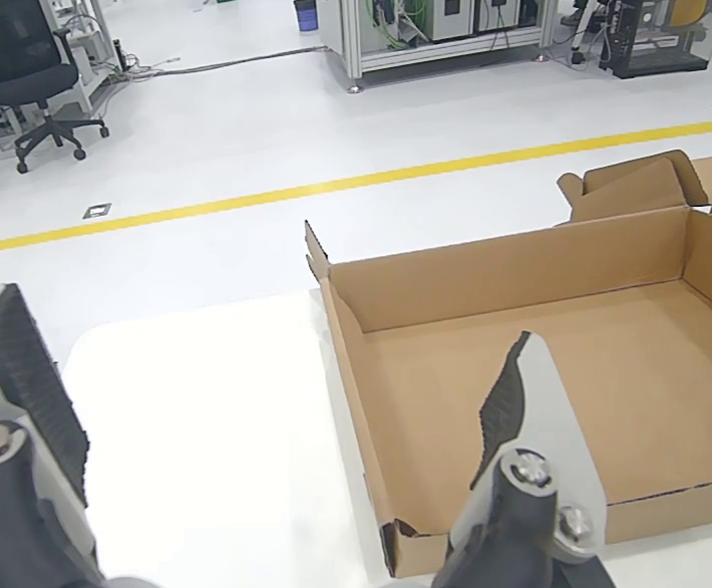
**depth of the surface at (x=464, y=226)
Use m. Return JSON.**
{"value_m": 1.9}

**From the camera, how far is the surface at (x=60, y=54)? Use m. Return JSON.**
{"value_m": 2.7}

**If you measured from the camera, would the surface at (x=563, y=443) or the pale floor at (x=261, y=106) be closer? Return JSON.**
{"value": "surface at (x=563, y=443)"}

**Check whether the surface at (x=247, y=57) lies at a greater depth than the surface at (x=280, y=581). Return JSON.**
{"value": true}

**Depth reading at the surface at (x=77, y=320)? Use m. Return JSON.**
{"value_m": 1.6}

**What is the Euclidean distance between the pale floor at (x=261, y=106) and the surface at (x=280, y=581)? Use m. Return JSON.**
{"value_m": 3.1}

